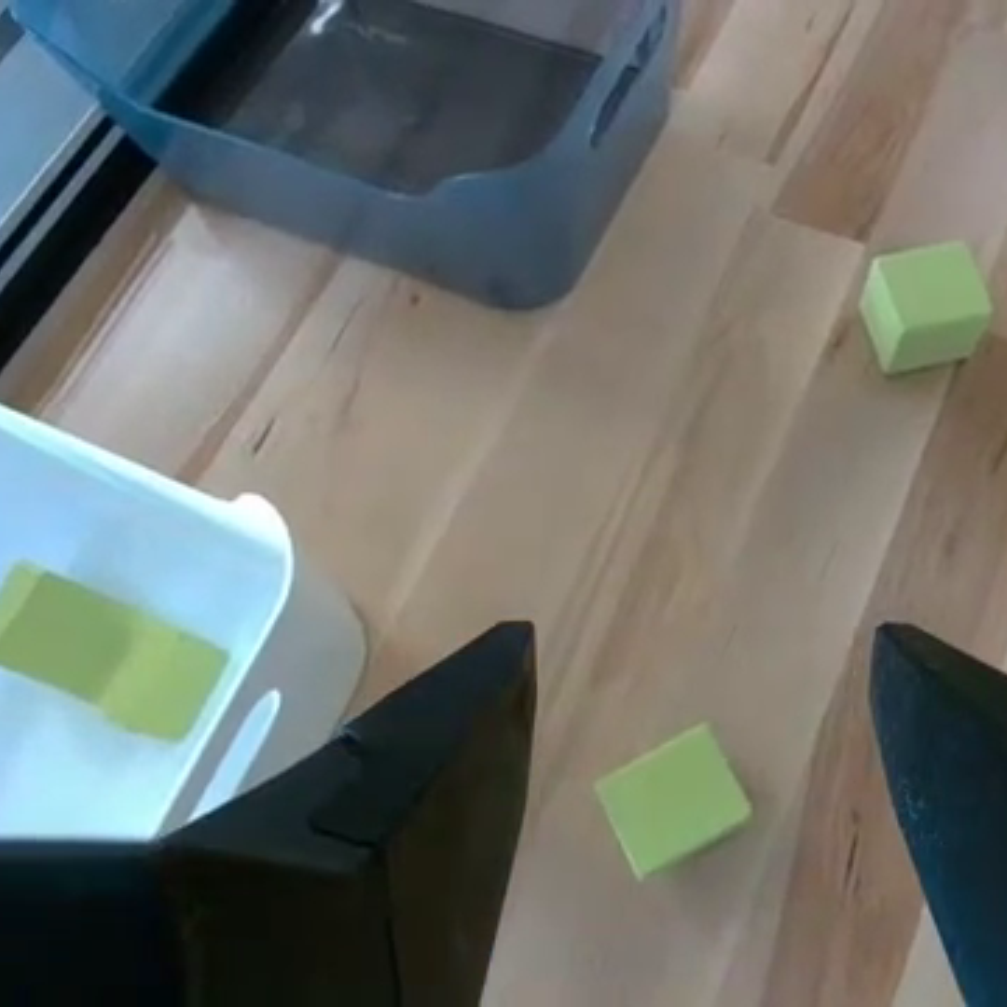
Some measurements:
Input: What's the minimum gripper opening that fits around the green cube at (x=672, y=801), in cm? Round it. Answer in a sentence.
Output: In reality, the green cube at (x=672, y=801) is 4 cm wide.
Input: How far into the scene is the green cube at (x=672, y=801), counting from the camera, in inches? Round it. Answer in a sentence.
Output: The green cube at (x=672, y=801) appears at a camera distance of 10 in.
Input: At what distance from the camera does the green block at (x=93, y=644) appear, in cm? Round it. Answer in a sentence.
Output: Looking through the camera, the green block at (x=93, y=644) is about 27 cm away.
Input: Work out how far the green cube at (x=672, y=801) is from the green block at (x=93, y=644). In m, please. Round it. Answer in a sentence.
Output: Measured in 3D, the distance from the green cube at (x=672, y=801) to the green block at (x=93, y=644) is 0.18 m.
